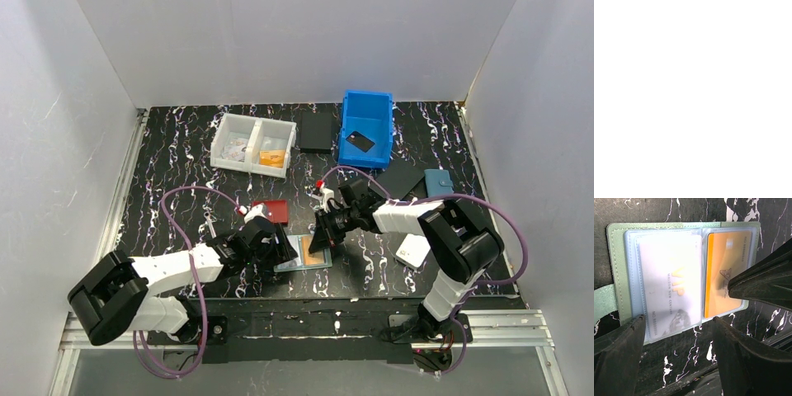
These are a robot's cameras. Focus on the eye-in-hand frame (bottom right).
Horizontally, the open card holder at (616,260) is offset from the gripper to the left.
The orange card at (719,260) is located 7.2 centimeters from the end effector's fingertips.
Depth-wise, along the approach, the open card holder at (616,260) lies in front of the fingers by 1.8 centimeters.
